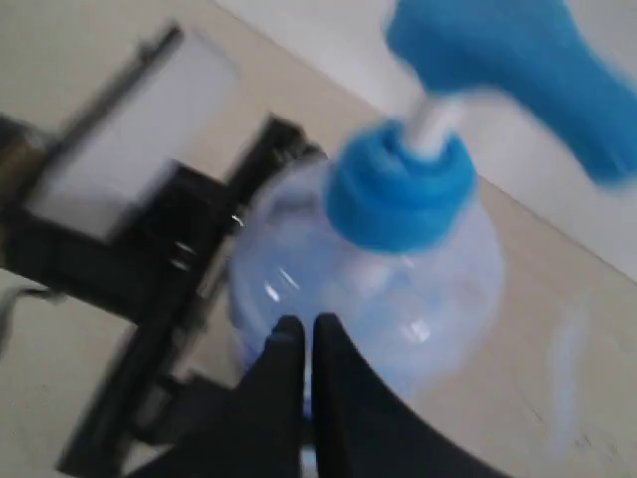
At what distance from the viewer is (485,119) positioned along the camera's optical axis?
41.2 cm

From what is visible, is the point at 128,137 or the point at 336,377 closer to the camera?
the point at 336,377

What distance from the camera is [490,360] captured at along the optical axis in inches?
13.40

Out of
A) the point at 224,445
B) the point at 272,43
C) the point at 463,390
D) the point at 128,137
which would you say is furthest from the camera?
the point at 272,43

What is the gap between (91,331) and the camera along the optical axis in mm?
329

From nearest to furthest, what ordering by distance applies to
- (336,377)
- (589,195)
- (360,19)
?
(336,377), (589,195), (360,19)

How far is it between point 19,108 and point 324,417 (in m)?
0.484

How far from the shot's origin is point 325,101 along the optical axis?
533mm

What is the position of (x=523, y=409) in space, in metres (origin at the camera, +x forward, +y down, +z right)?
(0.318, 0.122, 0.132)

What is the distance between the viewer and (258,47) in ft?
1.983

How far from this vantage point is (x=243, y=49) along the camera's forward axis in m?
0.598

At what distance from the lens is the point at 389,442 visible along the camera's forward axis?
0.220ft

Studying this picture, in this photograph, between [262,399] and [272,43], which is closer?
[262,399]

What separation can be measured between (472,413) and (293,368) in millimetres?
264

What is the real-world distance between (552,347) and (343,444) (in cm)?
33.6

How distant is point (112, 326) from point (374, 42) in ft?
1.081

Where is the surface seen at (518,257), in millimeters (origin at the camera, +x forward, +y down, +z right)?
(411, 32, 167)

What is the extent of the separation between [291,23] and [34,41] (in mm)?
284

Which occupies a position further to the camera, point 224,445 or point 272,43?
point 272,43

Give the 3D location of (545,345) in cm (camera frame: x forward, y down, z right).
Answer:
(35.4, 9.0, 16.4)

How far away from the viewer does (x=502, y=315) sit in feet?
1.211

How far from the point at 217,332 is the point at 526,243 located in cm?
26.7

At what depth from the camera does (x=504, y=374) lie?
0.334 meters
